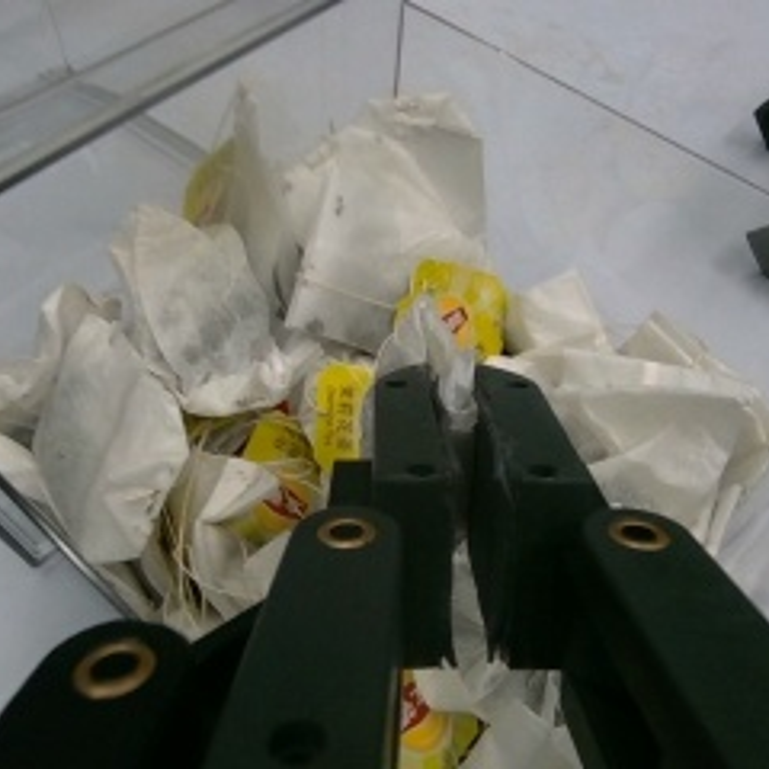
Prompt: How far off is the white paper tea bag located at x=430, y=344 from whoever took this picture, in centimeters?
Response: Approx. 12.2 centimeters.

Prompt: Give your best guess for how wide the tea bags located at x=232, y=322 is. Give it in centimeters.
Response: Approx. 3.2 centimeters.

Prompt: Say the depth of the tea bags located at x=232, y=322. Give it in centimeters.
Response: Approx. 16.2 centimeters.

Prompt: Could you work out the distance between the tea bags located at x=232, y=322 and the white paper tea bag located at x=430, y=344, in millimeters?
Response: Approx. 59 millimeters.

